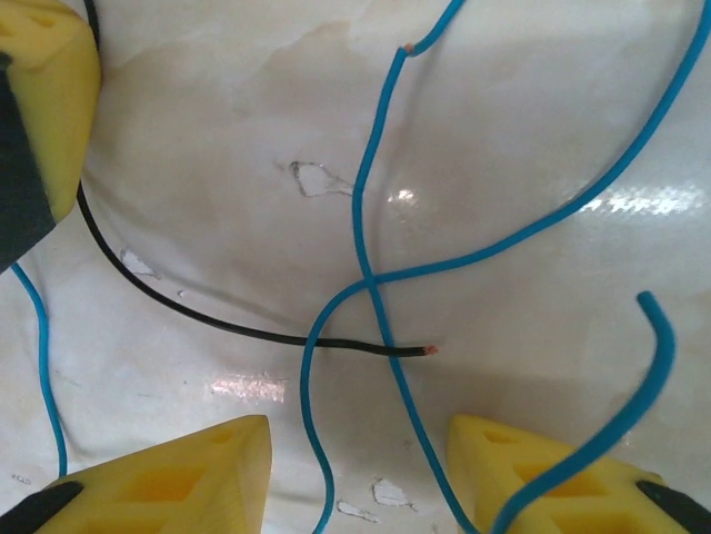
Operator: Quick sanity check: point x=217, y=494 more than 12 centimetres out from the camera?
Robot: no
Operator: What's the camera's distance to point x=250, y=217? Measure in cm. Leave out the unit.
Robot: 9.7
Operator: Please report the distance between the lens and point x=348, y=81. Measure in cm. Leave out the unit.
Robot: 8.6
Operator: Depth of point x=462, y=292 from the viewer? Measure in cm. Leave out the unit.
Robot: 8.8
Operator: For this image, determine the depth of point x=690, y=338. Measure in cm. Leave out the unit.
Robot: 7.8
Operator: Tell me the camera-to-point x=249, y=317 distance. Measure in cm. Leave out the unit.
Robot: 10.2
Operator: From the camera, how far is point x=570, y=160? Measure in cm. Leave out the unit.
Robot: 7.8
